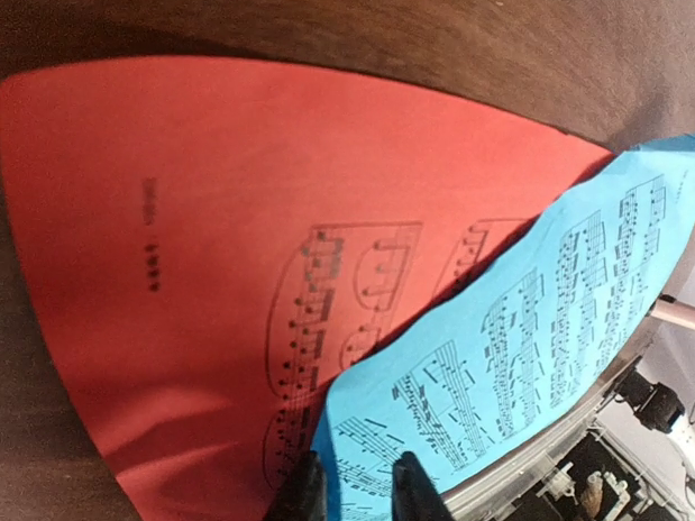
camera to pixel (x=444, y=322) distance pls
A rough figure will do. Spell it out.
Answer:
Eleven centimetres
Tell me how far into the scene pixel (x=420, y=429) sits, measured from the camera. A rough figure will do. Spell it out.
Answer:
Fourteen centimetres
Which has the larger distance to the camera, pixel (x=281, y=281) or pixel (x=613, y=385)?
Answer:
Pixel (x=613, y=385)
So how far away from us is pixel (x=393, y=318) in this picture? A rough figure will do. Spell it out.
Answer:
Ten centimetres
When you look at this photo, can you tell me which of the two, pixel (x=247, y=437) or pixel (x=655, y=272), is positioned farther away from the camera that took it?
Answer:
Pixel (x=655, y=272)
